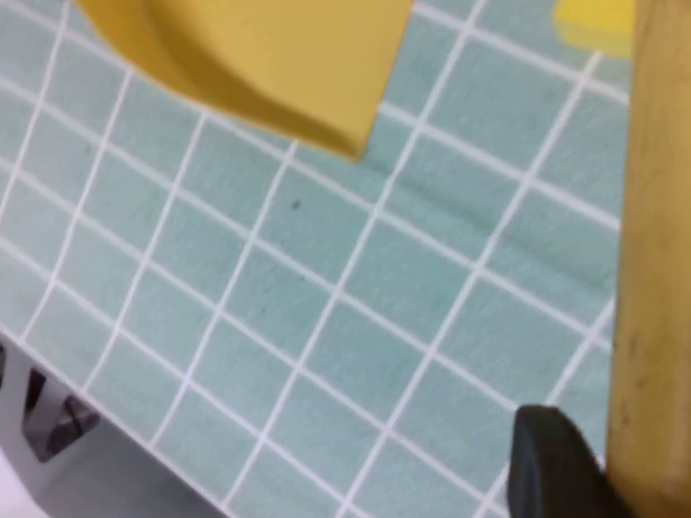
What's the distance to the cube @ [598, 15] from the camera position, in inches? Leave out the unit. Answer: 9.3
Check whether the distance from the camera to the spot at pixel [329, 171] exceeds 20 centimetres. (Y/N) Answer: Y
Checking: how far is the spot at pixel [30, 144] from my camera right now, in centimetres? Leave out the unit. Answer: 36.0
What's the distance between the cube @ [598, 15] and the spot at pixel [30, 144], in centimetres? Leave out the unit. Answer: 28.1
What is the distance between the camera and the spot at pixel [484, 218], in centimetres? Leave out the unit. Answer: 26.6
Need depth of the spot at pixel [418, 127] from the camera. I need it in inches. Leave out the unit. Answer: 10.8
